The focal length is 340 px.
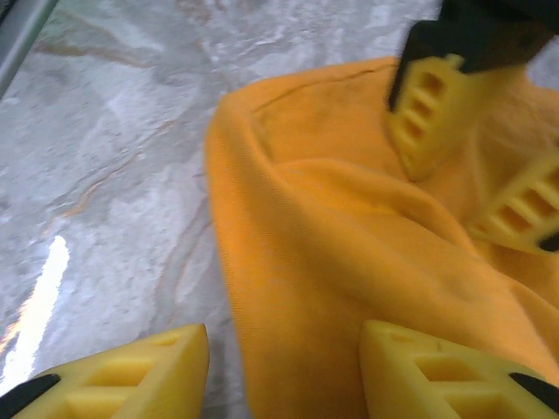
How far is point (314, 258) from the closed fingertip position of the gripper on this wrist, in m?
0.024

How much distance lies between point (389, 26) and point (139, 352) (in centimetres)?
21.6

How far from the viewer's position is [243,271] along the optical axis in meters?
0.107

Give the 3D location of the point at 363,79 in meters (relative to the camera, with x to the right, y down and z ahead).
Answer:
(0.039, -0.061, 0.160)

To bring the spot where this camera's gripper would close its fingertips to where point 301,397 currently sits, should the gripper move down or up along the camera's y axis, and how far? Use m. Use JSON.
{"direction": "down", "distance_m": 0.020}

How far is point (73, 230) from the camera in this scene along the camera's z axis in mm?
108

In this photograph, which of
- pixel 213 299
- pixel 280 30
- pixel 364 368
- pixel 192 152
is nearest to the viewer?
pixel 364 368

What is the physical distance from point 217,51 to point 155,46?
0.090 ft

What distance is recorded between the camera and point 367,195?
12.0 centimetres

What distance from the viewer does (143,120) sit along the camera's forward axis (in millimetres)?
132

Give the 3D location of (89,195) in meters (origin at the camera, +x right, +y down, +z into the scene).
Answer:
(-0.064, -0.005, 0.114)

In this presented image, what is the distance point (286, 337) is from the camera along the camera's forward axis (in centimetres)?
10.3

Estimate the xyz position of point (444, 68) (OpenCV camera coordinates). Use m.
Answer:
(0.052, -0.045, 0.108)

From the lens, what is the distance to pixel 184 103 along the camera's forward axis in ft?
0.461

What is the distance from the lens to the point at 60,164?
116 mm

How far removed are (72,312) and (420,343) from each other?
3.72 inches

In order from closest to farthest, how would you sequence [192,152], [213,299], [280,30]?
[213,299], [192,152], [280,30]

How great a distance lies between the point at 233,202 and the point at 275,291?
3.2 cm

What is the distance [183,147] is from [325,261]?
7.1 centimetres

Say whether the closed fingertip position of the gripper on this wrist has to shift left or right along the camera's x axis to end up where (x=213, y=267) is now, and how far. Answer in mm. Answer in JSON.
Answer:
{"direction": "left", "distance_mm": 24}

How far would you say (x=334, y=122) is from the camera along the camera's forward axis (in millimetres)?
148

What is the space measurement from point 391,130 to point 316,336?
9.2 cm

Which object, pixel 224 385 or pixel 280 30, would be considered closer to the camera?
pixel 224 385

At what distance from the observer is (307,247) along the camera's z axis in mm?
103

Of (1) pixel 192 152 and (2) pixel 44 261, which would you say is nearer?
(2) pixel 44 261

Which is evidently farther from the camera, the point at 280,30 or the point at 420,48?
the point at 280,30

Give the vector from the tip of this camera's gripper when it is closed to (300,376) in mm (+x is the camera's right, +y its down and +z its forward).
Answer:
(5, 14, 8)
